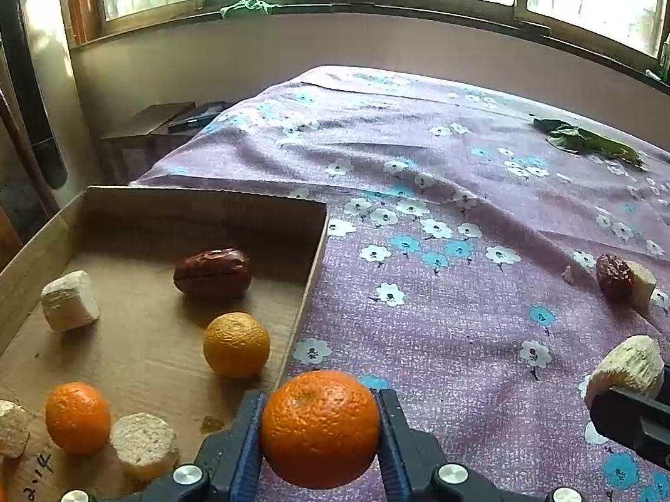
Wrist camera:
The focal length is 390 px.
Question: Would a 1.7 centimetres slot accommodate the orange at 319,435 widthwise?
Answer: no

Question: Judging from the image, how far is the white chunk at 69,300 from the cardboard tray at 141,353? Write numbers in words.
Answer: five centimetres

